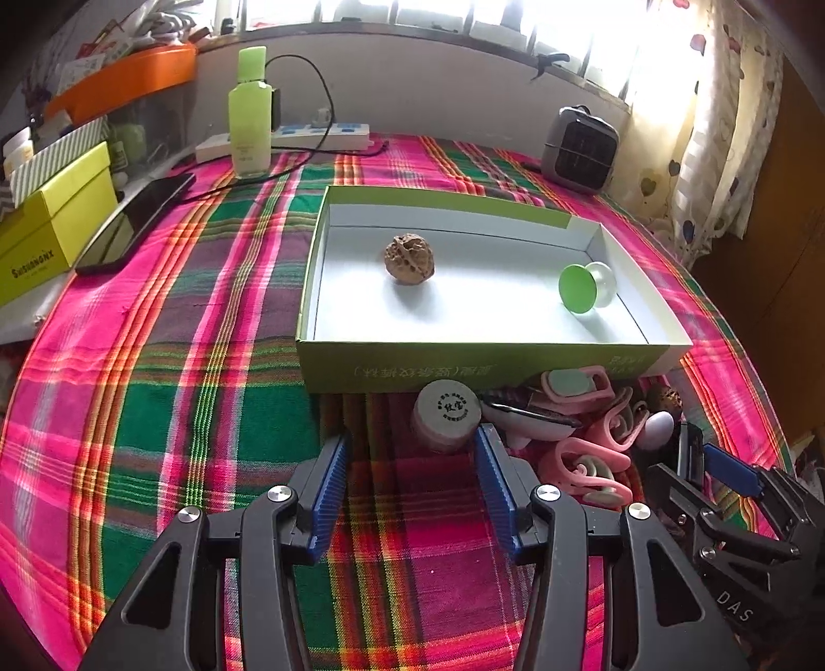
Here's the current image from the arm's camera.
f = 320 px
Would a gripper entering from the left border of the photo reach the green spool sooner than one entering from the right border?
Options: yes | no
no
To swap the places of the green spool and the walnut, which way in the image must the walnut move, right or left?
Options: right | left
right
